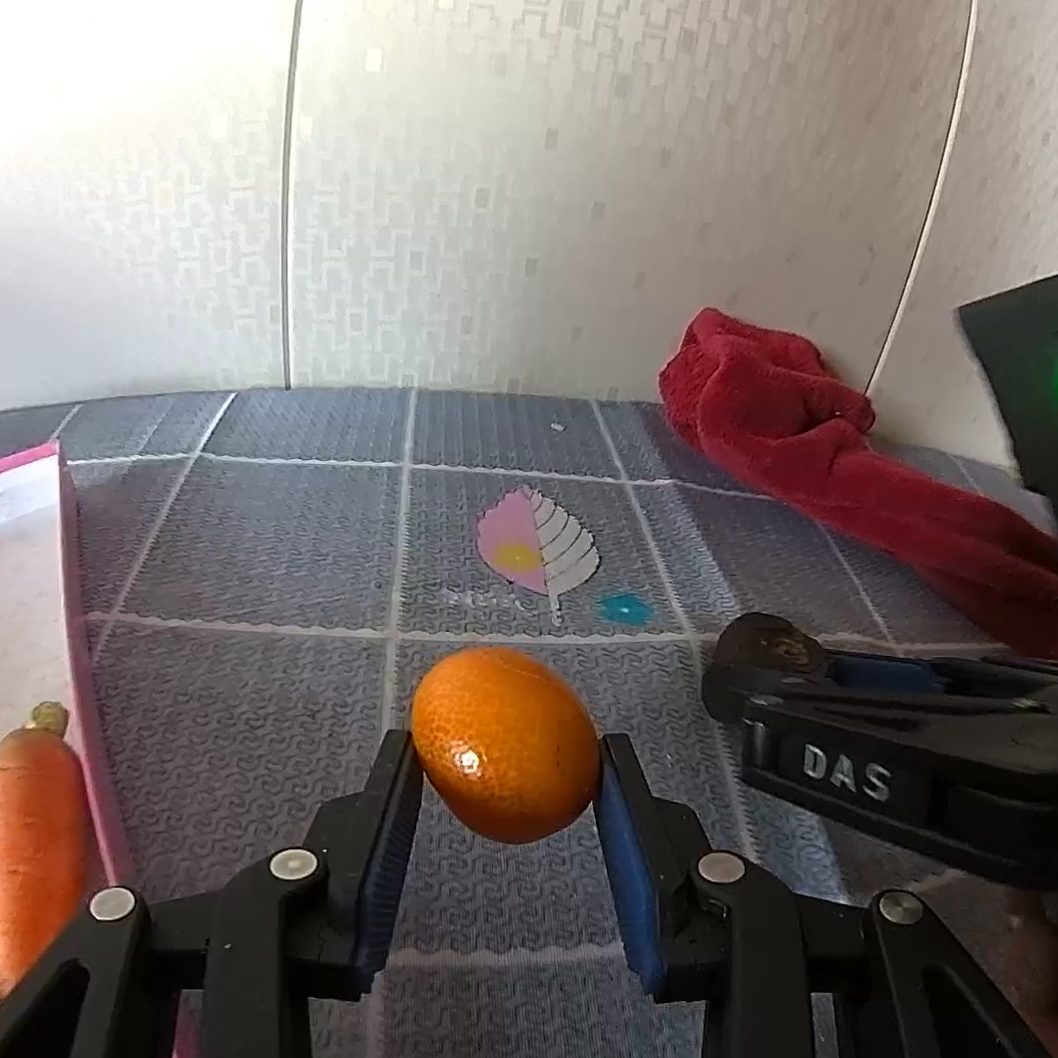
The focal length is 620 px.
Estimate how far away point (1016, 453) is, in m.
0.07
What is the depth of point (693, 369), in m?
0.29
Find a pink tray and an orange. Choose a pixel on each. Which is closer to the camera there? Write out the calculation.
Pink tray: at (71, 611), depth ≈ 15.5 cm
Orange: at (505, 756), depth ≈ 10.2 cm
Comparison: 10.2 < 15.5
Answer: orange
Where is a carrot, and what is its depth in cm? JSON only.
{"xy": [31, 850], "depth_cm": 10.1}
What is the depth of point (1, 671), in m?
0.16
